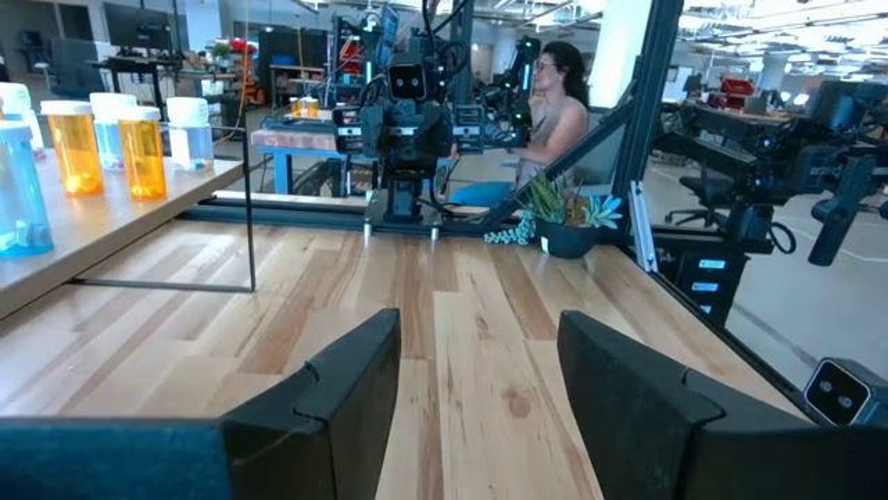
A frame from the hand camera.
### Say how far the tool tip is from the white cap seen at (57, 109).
Approximately 34.6 cm.

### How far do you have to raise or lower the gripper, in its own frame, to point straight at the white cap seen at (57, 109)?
Up: 4.5 cm.

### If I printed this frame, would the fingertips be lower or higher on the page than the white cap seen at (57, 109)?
Lower.

